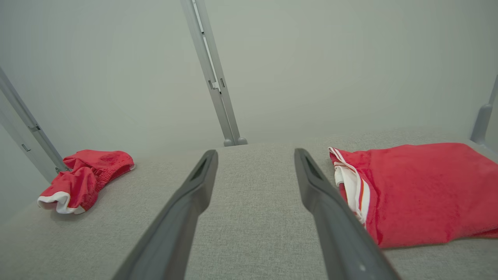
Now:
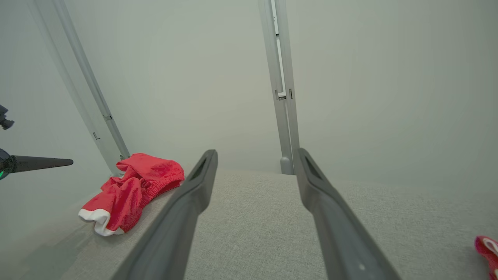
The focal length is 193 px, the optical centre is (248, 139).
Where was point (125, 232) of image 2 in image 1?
[86, 210]
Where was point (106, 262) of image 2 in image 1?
[73, 233]
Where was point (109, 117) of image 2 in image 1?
[36, 128]
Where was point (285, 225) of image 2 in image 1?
[219, 173]
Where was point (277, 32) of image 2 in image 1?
[202, 31]
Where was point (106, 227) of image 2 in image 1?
[68, 206]
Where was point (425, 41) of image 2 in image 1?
[312, 34]
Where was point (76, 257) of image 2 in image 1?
[42, 239]
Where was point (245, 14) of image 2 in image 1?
[171, 14]
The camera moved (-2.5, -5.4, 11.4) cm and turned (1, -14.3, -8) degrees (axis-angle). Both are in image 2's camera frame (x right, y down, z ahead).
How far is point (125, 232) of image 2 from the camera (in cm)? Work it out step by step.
In image 1: (86, 210)
Lens distortion: too large to triangulate
Estimated depth ≈ 33.7 cm
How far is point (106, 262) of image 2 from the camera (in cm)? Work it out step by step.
In image 1: (73, 233)
Lens distortion: too large to triangulate
Estimated depth ≈ 28.8 cm
